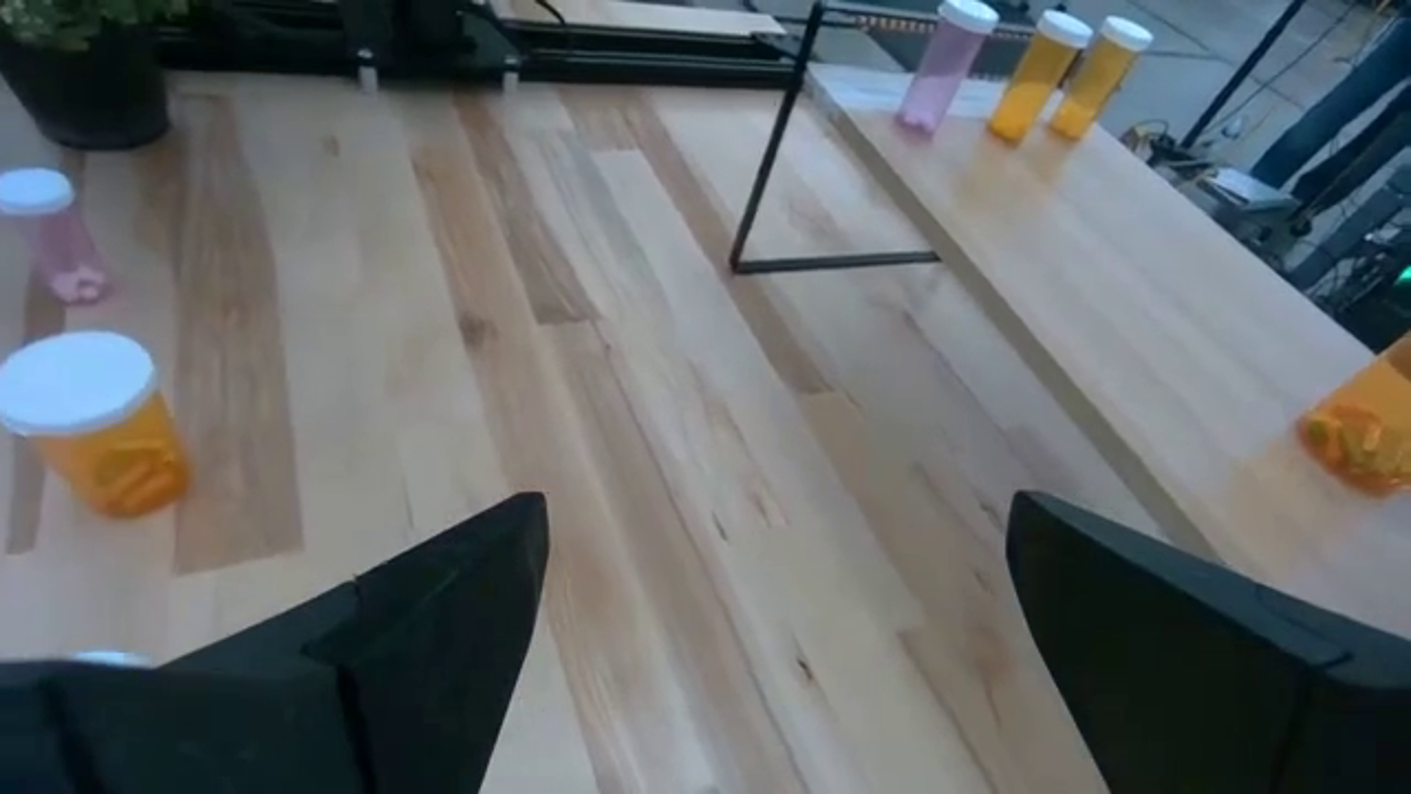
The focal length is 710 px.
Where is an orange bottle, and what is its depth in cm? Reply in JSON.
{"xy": [80, 398], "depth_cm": 24.8}
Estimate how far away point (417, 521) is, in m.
0.321
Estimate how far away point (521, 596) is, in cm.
9.4
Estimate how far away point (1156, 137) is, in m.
2.963
